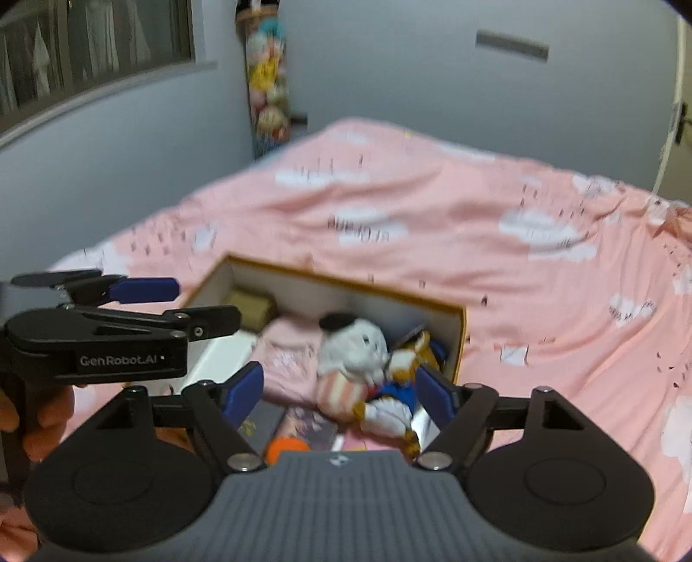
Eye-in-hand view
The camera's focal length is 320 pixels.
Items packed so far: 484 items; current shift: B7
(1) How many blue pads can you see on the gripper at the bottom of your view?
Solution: There are two blue pads on it.
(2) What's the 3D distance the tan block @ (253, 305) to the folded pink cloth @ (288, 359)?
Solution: 8.6 centimetres
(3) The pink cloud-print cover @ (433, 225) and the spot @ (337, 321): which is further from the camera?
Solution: the pink cloud-print cover
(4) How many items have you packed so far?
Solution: I have packed 484 items so far.
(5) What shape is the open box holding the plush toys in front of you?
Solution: The open box is rectangular.
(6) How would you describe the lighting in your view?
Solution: Soft, even indoor light.
